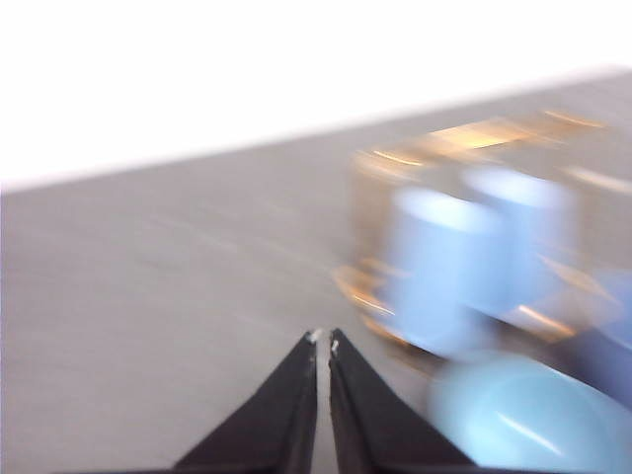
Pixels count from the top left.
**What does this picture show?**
A blurry view past dark gripper fingers shows light blue cup-like objects by a tan rack-like frame, with a pale blue rounded object in front.

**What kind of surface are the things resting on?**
A plain grey surface

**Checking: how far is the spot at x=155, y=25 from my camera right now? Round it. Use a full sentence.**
The distance between the lens and the spot at x=155, y=25 is 64 centimeters.

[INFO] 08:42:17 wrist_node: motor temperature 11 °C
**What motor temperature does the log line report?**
The log line reports a motor temperature of 11 °C.

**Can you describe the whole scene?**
The photo is blurry and looks across a mostly empty grey surface with a bright white area beyond it. On the right are pale blue cup-like objects by a tan frame, along with a light blue rounded object and something dark blue. Two dark gripper fingers come up from the bottom edge.

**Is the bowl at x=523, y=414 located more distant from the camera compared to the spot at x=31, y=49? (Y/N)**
N

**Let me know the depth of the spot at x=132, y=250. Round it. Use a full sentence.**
The range from the camera to the spot at x=132, y=250 is 57 centimeters.

